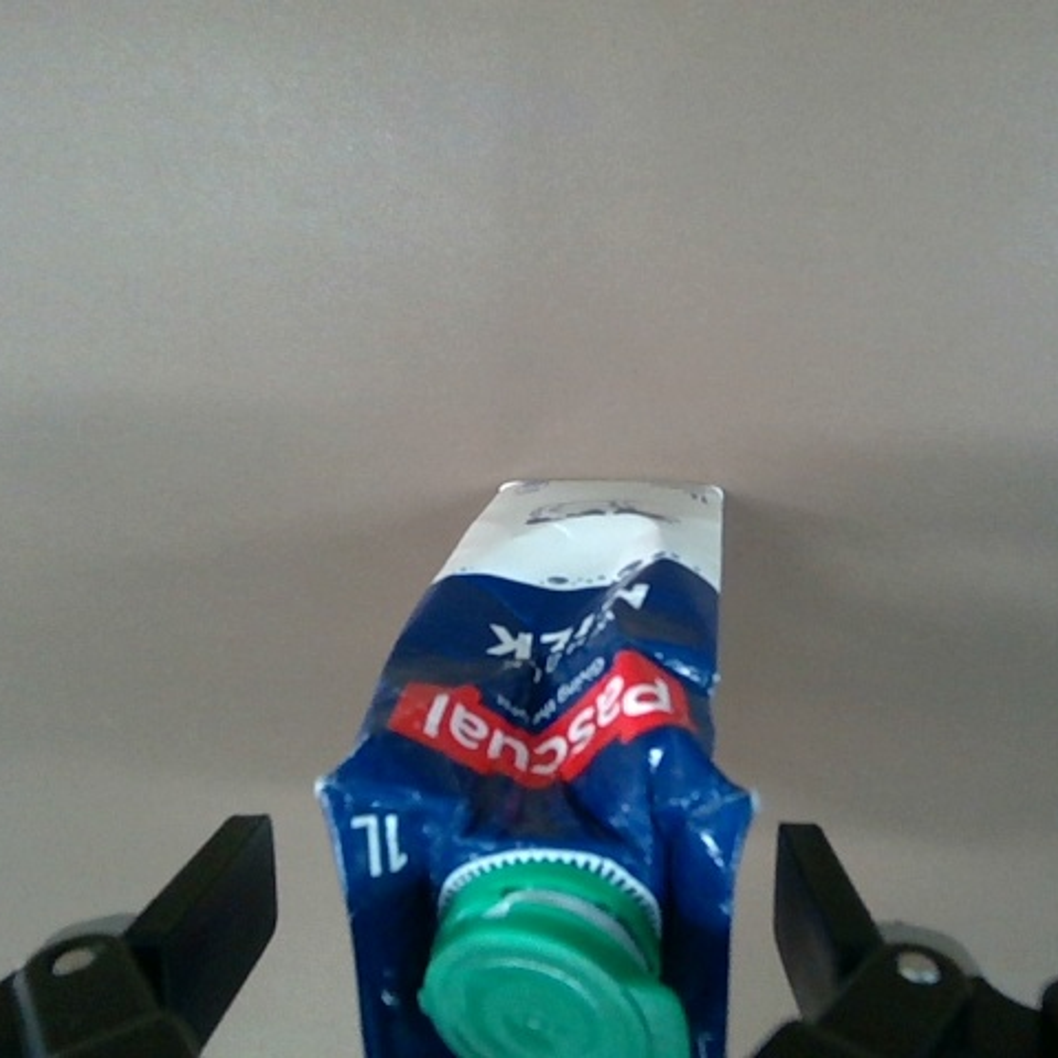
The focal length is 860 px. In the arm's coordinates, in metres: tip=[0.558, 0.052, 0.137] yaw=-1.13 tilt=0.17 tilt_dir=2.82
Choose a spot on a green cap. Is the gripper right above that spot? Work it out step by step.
Green cap: pixel (543, 970)
Going straight down, the gripper lands at: (601, 608)
Gap right in the image ≈ 0.012 m (measured in the arm's xy plane; from this camera angle, the point appears left of the landing spot)
Gap up in the image ≈ 0.020 m (measured in the arm's xy plane; from this camera angle, the point appears below the landing spot)
Image right, in the arm's axes = (cos(yaw), sin(yaw)) = (cos(-1.13), sin(-1.13)) = (0.427, -0.904)
Image up, in the arm's axes = (-sin(yaw), cos(yaw)) = (0.904, 0.427)
Move = gap right × image right + gap up × image up = 0.012 × (0.427, -0.904) + 0.020 × (0.904, 0.427) = (0.023, -0.002) m
Target = tip + move = (0.558, 0.052) + (0.023, -0.002) = (0.581, 0.050) m
Length of the move = √(0.023² + (-0.002)²) = 0.023 m
Lined up (within 0.02 m)? 0.023 ≥ 0.02, so no
